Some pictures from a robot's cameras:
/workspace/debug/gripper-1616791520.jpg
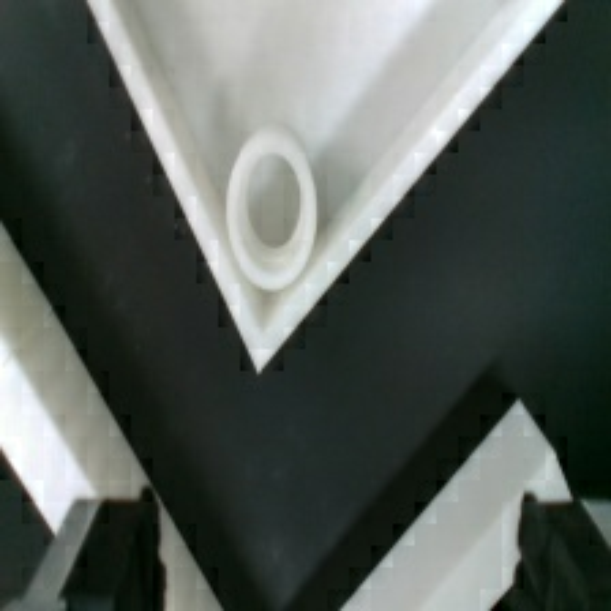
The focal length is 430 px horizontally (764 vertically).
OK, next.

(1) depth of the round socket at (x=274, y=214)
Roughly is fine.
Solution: 0.18 m
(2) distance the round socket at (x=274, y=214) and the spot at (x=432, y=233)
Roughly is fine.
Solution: 0.07 m
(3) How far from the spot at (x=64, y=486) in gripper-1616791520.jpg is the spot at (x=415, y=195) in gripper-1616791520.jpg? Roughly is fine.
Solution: 0.16 m
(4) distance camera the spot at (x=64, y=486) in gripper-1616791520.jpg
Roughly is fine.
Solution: 0.17 m
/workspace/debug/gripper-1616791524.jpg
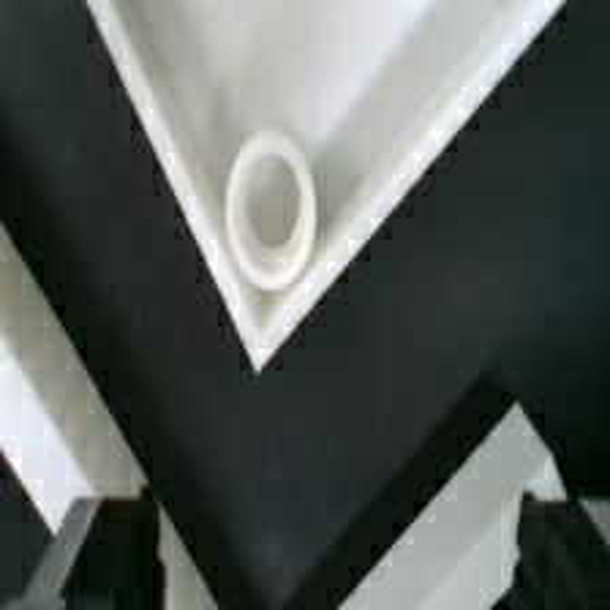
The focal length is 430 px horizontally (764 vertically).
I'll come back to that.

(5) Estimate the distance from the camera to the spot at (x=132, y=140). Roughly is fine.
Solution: 0.17 m
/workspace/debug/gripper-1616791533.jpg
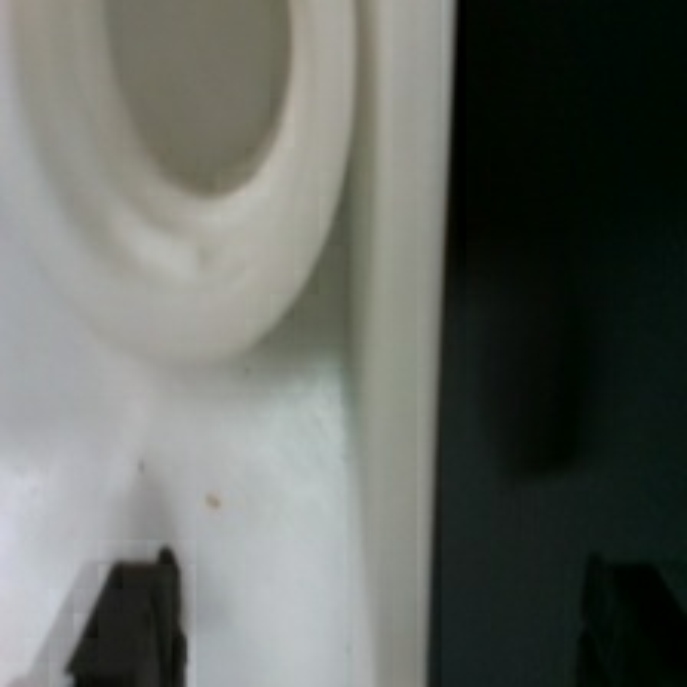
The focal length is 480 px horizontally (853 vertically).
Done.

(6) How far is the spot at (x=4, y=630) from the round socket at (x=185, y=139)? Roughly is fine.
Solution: 0.07 m
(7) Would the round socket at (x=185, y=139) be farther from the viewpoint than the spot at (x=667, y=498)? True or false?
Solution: false
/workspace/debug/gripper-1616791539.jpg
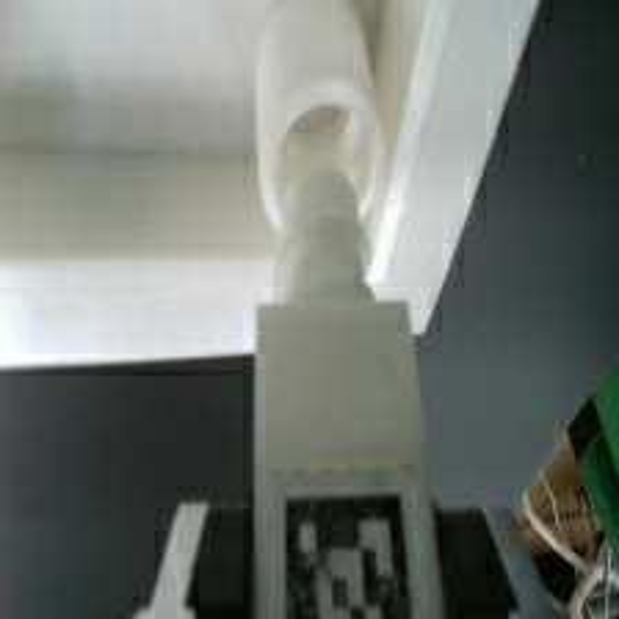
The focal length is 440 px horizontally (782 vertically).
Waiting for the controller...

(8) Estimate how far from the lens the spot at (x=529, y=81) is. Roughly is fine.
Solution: 0.15 m
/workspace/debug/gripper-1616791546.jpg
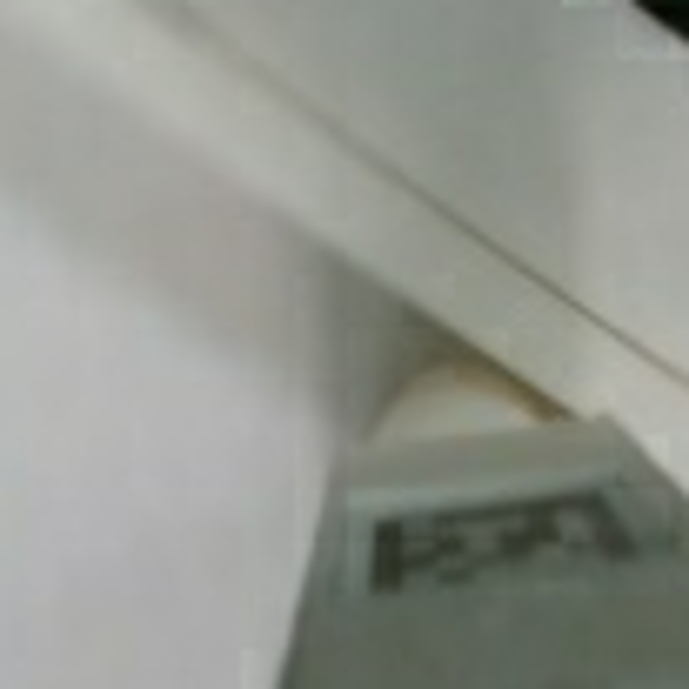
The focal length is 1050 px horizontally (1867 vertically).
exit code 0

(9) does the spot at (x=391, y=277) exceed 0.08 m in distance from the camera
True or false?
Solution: true
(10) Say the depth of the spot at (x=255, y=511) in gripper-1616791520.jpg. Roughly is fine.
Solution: 0.20 m
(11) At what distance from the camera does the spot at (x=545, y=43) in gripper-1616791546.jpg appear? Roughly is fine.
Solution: 0.12 m
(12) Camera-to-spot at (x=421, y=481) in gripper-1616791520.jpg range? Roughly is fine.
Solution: 0.20 m
